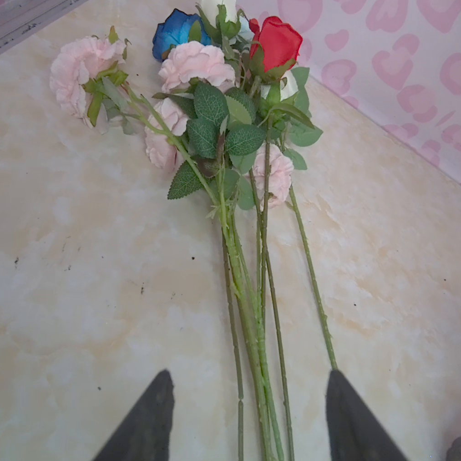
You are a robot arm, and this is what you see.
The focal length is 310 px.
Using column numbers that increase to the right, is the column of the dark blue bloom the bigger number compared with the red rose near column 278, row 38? no
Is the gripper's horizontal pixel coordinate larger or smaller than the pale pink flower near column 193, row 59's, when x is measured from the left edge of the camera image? larger
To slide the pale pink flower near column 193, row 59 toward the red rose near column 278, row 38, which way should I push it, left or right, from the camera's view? right
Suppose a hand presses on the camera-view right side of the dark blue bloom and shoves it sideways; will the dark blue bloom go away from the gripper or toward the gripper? away from the gripper
